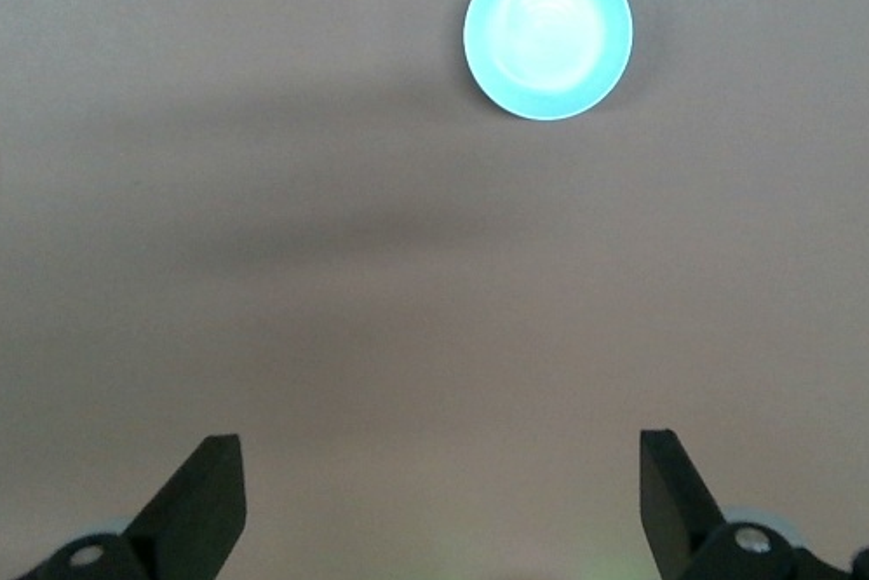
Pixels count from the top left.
the blue bowl near <547, 32> less than 0.3 m from the end effector fingertips
nope
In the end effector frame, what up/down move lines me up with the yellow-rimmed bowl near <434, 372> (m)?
No yellow-rimmed bowl in view, so I can't say.
